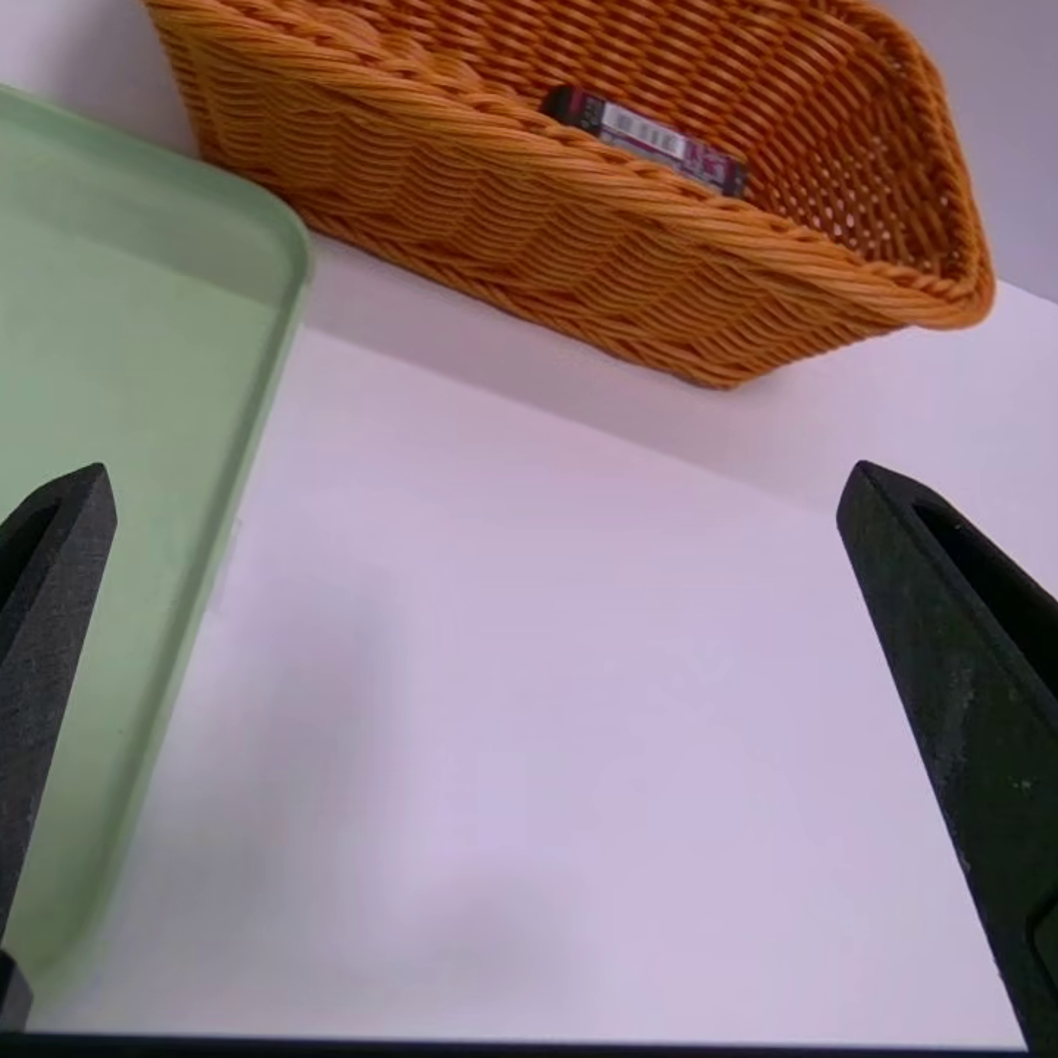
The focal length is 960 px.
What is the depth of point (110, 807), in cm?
21.8
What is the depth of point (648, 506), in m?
0.323
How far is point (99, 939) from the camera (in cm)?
20.4
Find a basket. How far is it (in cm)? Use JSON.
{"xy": [360, 97], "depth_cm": 25.7}
